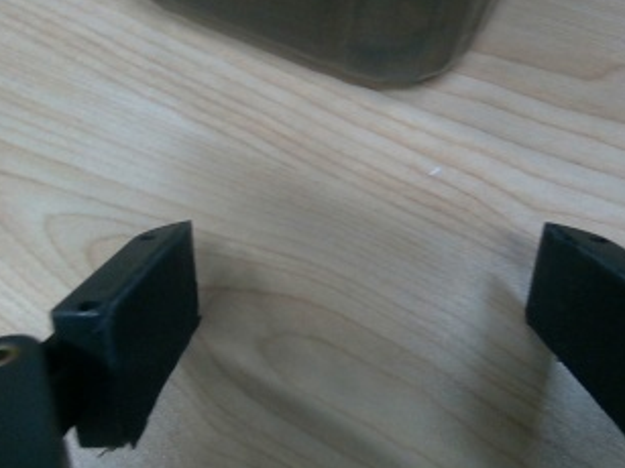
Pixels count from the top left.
**Tell me how far it is between the spot at (43,41) and the spot at (430,226). In centimetres, please.**
around 14.0 cm

**Need depth of the spot at (216,385) from the camera. In centimetres, please.**
around 9.6 cm

**closer one? the spot at (43,41) / the spot at (304,446)**
the spot at (304,446)

**Tell me which of the spot at (247,450) and the spot at (430,226) sits nearer to the lens.**
the spot at (247,450)

**How far is the spot at (314,340) from me, looking through this camera in centimetres?**
around 10.0 cm

**Tell me how far into the scene the spot at (194,405) sits, measured from the camera. In centimetres, please.**
around 9.4 cm

